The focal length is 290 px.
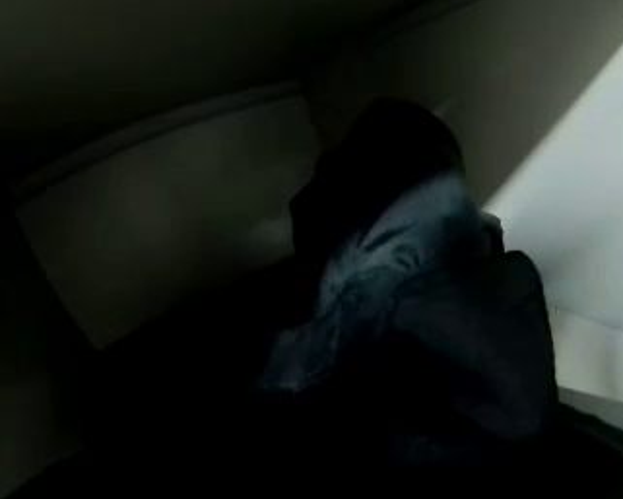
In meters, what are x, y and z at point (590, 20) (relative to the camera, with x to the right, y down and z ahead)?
(0.101, -0.097, 0.062)

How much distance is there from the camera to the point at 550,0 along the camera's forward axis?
0.243 ft

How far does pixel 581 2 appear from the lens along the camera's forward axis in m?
0.062

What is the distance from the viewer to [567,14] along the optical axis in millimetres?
70

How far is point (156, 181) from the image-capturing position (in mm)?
271

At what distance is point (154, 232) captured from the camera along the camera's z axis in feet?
0.891

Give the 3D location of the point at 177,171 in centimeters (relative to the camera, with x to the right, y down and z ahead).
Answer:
(-12.6, -6.9, 27.6)

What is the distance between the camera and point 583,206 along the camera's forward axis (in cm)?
10.0

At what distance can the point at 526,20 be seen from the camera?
8.8cm

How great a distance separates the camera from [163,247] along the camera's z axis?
275 mm
